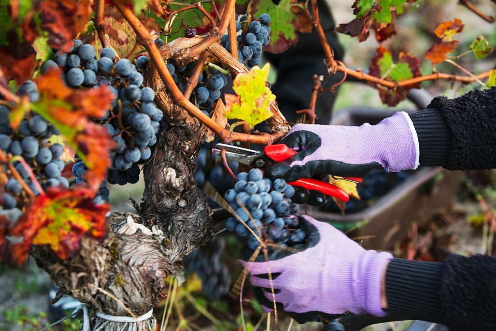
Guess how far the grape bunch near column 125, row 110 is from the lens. 32.4 inches.
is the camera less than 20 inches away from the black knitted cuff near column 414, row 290 No.
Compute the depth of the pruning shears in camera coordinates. 35.8 inches.
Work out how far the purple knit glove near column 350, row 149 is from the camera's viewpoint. 38.1 inches.
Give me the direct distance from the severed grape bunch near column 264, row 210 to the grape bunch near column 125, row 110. 8.1 inches.
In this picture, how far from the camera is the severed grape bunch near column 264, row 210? 34.2 inches.
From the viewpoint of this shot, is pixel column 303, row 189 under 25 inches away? No.
